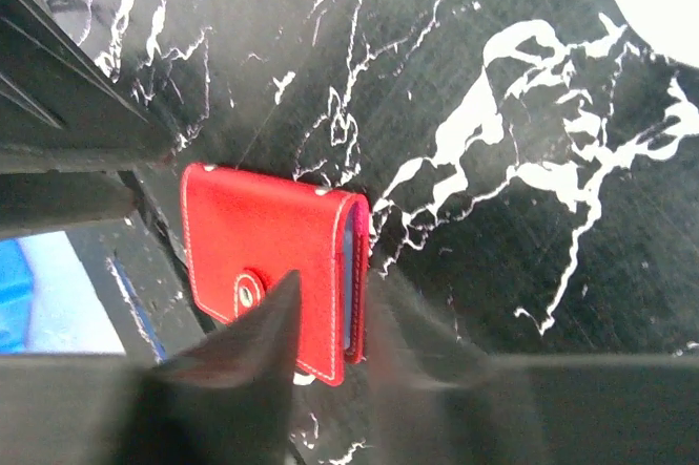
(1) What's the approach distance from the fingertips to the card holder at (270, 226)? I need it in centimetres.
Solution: about 3.7 centimetres
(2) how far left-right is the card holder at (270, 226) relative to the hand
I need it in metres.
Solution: left by 0.025 metres
